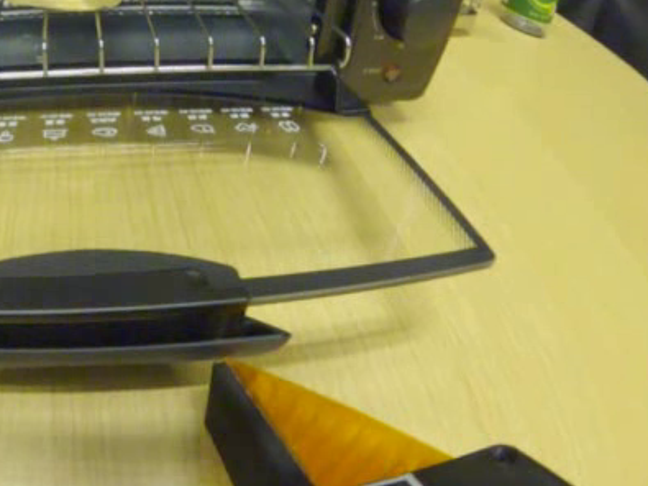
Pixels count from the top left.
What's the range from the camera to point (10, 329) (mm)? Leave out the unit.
117
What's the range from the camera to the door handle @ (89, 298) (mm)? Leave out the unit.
123
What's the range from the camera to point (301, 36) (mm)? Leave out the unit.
245
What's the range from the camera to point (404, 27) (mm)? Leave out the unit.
233
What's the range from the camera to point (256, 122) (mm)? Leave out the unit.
272
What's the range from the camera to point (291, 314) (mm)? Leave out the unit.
197
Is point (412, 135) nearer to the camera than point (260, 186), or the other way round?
point (260, 186)
